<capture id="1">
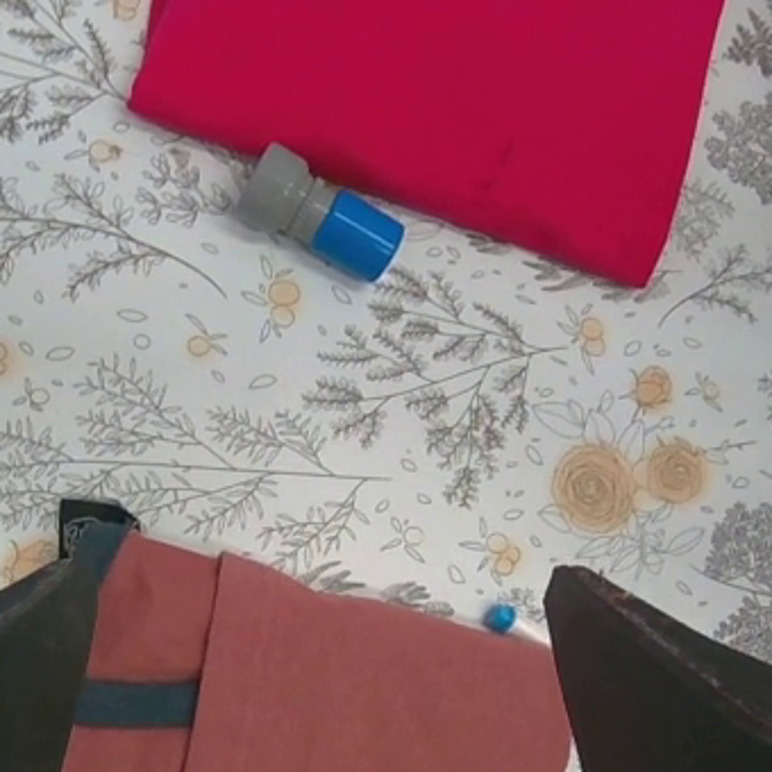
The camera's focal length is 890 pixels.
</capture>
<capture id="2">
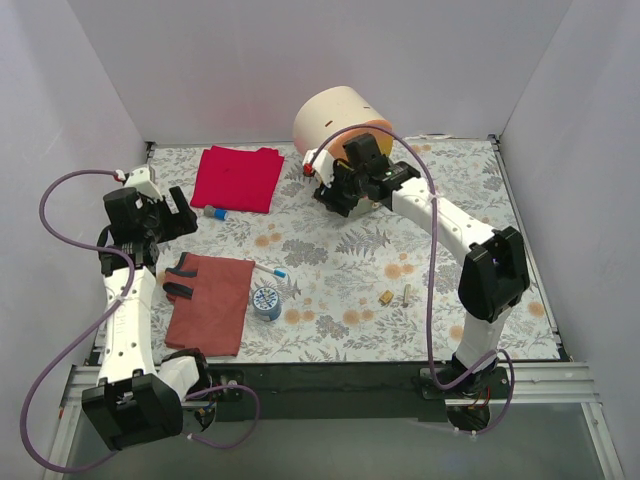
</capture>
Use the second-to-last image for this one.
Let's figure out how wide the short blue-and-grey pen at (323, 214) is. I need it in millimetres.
27 mm

